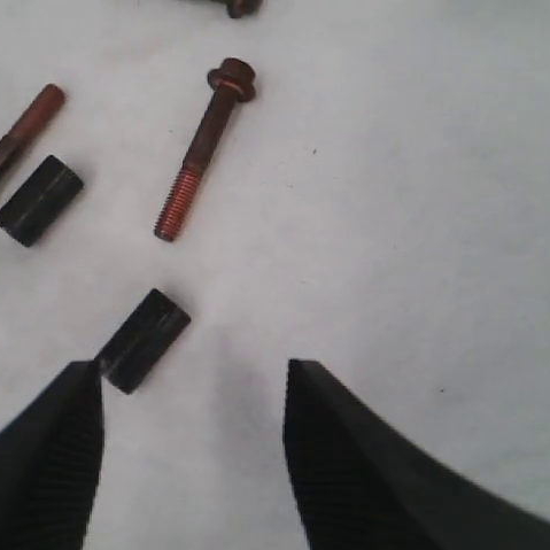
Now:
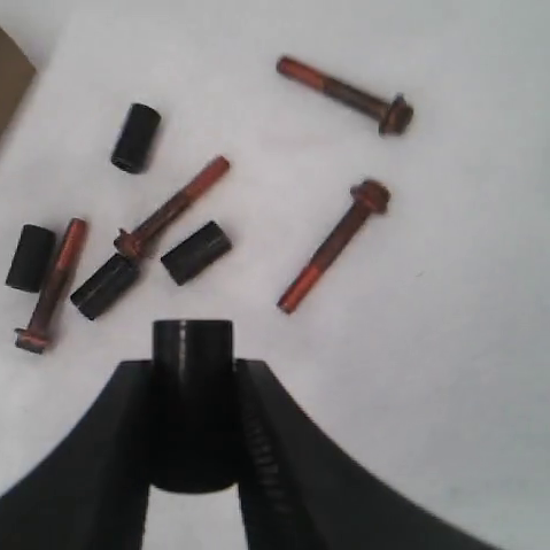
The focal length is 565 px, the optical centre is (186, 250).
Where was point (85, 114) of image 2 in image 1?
out of view
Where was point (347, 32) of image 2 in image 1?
out of view
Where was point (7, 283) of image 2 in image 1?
out of view
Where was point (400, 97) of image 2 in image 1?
out of view
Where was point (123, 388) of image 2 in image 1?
on the gripper
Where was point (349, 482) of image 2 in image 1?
on the gripper
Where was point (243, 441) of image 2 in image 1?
on the gripper
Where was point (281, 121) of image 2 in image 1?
[115, 33]
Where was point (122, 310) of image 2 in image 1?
out of view
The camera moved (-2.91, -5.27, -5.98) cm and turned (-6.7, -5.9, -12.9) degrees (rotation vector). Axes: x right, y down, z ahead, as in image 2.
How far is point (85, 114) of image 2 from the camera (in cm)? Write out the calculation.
Match in image 1: out of view, so can't triangulate
Depth ~ 30.8 cm
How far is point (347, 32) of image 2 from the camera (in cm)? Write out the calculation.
Match in image 1: out of view, so can't triangulate
Depth ~ 28.1 cm
